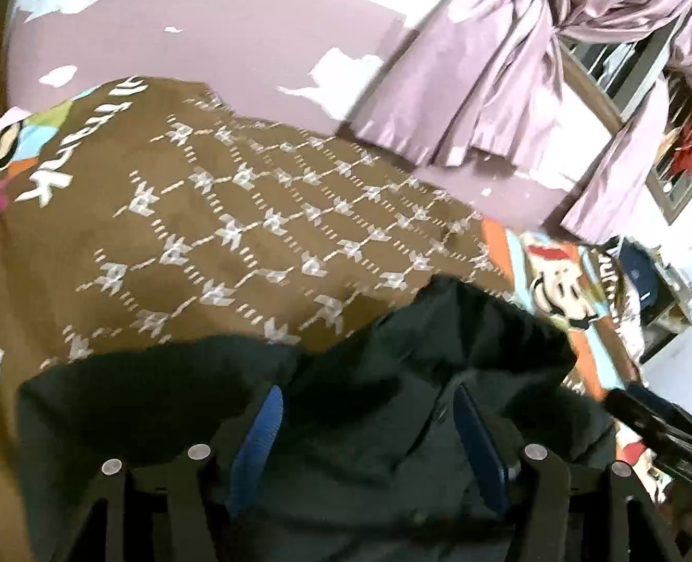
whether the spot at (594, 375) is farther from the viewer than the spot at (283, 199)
yes
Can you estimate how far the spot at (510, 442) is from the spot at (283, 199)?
about 39.3 centimetres
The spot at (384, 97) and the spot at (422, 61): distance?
about 11.5 centimetres
